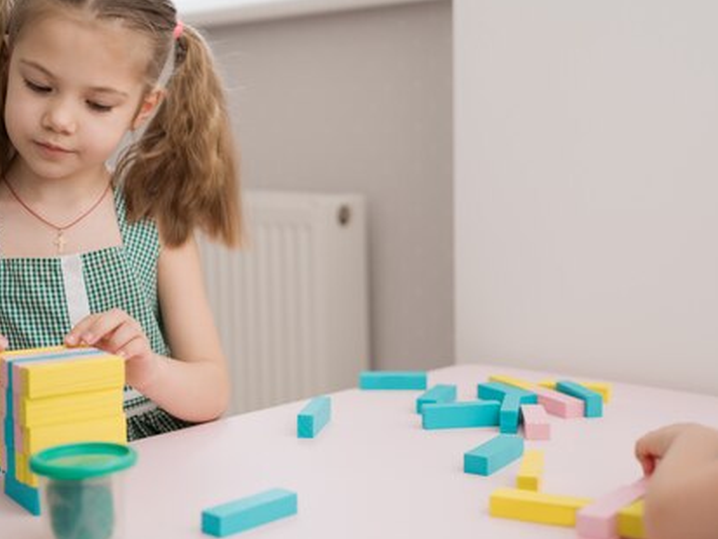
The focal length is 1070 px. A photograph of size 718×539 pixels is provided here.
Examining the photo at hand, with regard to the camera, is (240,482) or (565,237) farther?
(565,237)

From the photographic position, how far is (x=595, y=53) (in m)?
1.26

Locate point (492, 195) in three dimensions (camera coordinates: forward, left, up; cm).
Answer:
(138, -17, 10)

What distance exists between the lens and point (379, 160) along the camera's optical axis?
5.94ft

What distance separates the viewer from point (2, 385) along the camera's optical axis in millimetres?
781

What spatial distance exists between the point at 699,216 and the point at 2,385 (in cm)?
78

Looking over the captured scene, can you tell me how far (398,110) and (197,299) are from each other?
26.6 inches

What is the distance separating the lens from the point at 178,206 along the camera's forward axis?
1223 millimetres

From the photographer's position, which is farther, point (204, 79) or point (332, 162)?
point (332, 162)

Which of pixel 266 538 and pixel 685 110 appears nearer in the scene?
pixel 266 538

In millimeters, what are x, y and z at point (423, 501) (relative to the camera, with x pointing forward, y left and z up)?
(801, -48, -173)

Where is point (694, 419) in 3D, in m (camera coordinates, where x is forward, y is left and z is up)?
(1.06, -0.33, -0.15)

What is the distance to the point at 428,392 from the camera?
1.13m

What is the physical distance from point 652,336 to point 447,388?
0.93 ft

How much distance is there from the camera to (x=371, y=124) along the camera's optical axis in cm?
182

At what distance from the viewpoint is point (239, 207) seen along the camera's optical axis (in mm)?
1275

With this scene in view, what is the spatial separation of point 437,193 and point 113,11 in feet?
2.50

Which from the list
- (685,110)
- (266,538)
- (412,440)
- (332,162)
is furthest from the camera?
(332,162)

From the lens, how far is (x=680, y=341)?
123 cm

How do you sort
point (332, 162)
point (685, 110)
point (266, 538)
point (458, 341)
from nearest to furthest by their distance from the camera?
point (266, 538) → point (685, 110) → point (458, 341) → point (332, 162)

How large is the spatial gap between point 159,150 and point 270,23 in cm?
82

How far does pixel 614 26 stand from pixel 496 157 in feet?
0.74

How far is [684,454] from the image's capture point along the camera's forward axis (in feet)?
2.32
